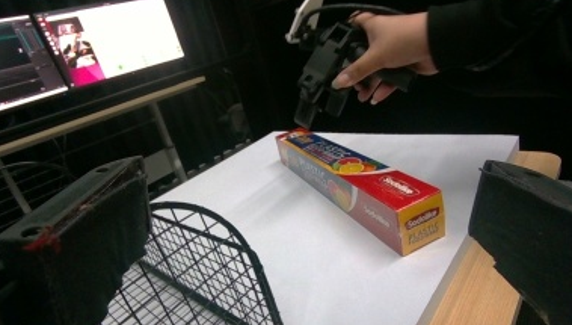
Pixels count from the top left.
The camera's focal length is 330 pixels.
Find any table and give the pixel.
471,295
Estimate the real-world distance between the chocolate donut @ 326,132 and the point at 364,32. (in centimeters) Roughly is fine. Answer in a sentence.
I'd need a view that shows the chocolate donut, and this one doesn't.
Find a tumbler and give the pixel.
I don't see a tumbler.
